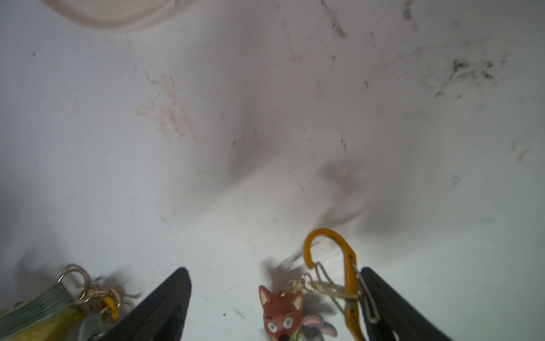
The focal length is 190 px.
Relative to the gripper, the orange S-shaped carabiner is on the right.
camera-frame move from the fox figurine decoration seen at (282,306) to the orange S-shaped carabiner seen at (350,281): 38 millimeters to the right, 18 millimeters up and 7 millimeters back
